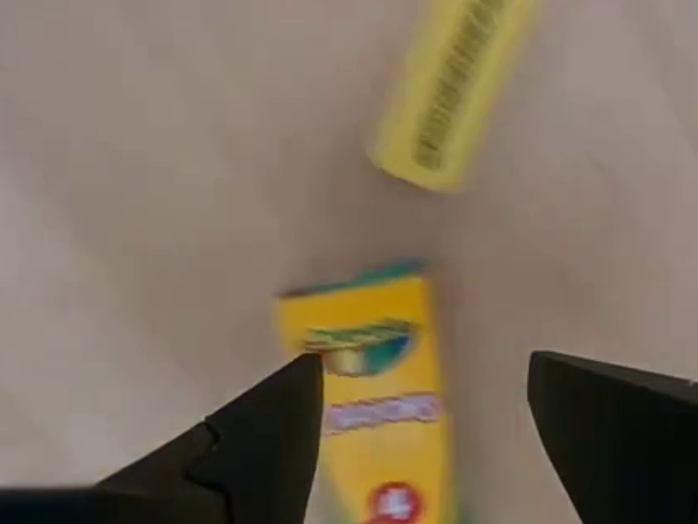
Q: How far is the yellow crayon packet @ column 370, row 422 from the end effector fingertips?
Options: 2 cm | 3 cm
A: 3 cm
